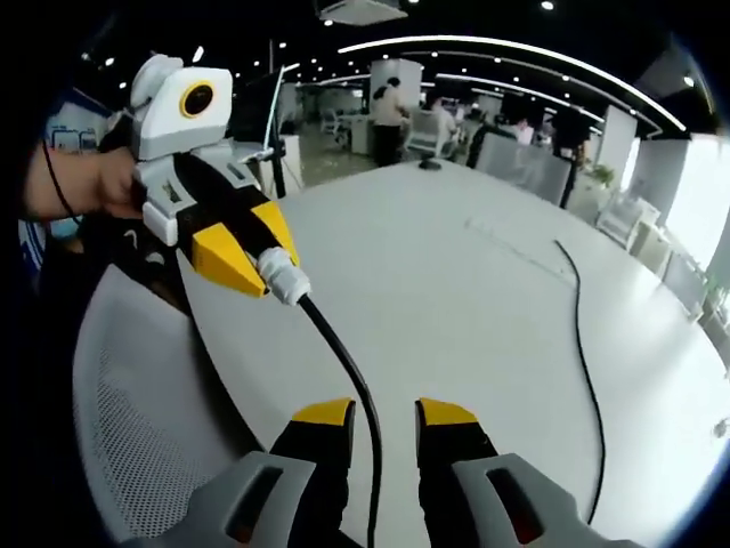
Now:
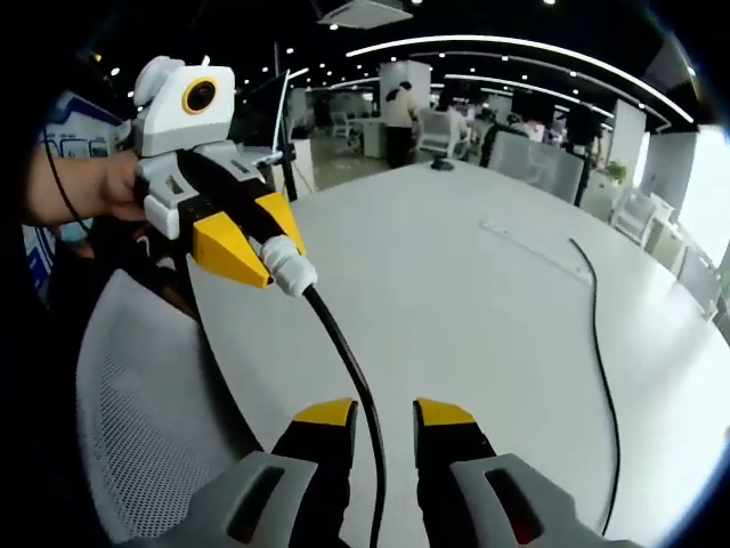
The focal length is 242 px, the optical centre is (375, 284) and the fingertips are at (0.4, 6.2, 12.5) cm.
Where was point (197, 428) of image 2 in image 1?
[193, 424]
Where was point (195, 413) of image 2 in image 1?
[191, 409]
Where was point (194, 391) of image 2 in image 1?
[188, 387]
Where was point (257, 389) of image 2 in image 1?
[251, 387]
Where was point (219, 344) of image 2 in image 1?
[213, 342]
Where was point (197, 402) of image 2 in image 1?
[192, 398]
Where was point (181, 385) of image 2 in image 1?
[176, 381]
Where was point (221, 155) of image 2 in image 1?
[218, 159]
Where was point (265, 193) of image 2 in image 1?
[260, 202]
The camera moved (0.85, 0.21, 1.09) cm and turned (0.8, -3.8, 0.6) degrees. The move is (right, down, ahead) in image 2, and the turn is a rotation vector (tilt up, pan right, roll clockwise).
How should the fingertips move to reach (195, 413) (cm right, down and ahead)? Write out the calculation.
In image 1: (191, 409)
Lens distortion: noticeable, but triangulation still works here
With the camera's turn undone = (191, 409) rotated by (-0.8, 3.8, -0.6) degrees = (215, 409)
Shift in x = 215 - 195 = 20 px
Pixels from centre = 215 - 375 = -160 px
Depth = (focal length * move right - pixels from centre * move ahead) / shift = (242 * 0.85 - (-160) * 1.09) / 20 = (205.7 - (-174.4)) / 20 = 380.1 / 20 = 19.0 cm
Right of the camera ≈ -20.8 cm
Down from the camera ≈ 14.9 cm
From the fingertips = (right, down, depth) - fingertips = (-20.8, 14.9, 19.0) - (0.4, 6.2, 12.5) = (-21.2, 8.7, 6.5) cm
Between the fingers? no
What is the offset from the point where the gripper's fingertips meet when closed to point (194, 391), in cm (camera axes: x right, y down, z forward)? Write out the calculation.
In image 1: (188, 387)
Lens distortion: noticeable, but triangulation still works here
With the camera's turn undone = (188, 387) rotated by (-0.8, 3.8, -0.6) degrees = (212, 388)
Shift in x = 212 - 194 = 18 px
Pixels from centre = 212 - 375 = -163 px
Depth = (focal length * move right - pixels from centre * move ahead) / shift = (242 * 0.85 - (-163) * 1.09) / 18 = (205.7 - (-177.67)) / 18 = 383.37 / 18 = 21.3 cm
Right of the camera ≈ -22.3 cm
Down from the camera ≈ 13.1 cm
From the fingertips = (right, down, depth) - fingertips = (-22.3, 13.1, 21.3) - (0.4, 6.2, 12.5) = (-22.7, 6.9, 8.8) cm
Between the fingers? no
